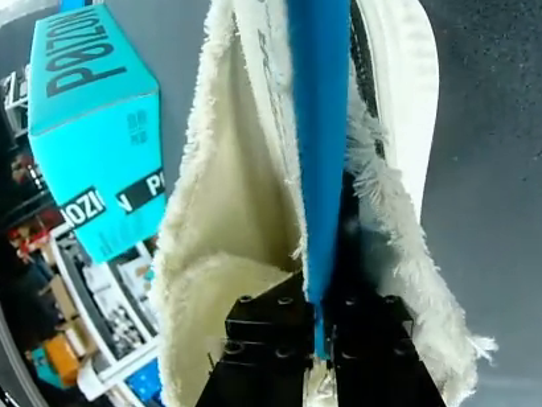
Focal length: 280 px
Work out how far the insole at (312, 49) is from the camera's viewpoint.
roughly 0.046 m
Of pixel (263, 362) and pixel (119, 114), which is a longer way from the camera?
pixel (119, 114)
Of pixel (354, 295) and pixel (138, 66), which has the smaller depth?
pixel (354, 295)
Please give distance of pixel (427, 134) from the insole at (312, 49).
roughly 0.072 m
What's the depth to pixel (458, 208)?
roughly 0.099 m
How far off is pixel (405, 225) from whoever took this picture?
roughly 0.084 m
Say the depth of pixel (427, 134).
roughly 0.094 m
